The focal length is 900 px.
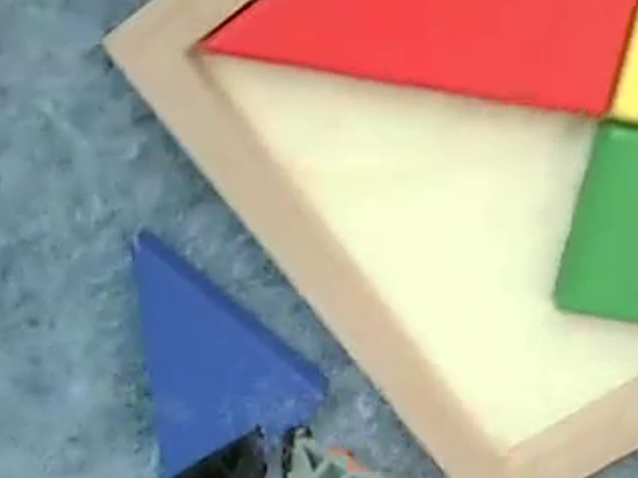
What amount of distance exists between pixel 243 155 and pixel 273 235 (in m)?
0.015

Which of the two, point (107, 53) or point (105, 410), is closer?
point (107, 53)

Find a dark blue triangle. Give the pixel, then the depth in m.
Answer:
(211, 364), 0.171 m

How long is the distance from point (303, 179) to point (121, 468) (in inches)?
2.97

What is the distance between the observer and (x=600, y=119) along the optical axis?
0.161m

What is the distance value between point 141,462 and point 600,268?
10.1 cm

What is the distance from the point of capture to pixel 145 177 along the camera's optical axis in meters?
0.170

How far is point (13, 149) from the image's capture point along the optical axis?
0.169 m

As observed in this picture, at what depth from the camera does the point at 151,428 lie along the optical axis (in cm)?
18.6

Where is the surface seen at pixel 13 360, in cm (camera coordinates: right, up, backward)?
(-6.2, -2.5, -18.2)

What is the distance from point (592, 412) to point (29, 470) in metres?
0.118

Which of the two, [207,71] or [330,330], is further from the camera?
[330,330]

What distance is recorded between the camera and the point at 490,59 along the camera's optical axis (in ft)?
0.501

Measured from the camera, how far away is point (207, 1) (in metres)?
0.152

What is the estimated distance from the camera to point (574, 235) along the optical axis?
0.163 metres

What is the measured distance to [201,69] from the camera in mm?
157

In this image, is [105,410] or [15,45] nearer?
[15,45]

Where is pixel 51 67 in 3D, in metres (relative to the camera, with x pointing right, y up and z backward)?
(-0.048, 0.030, -0.165)
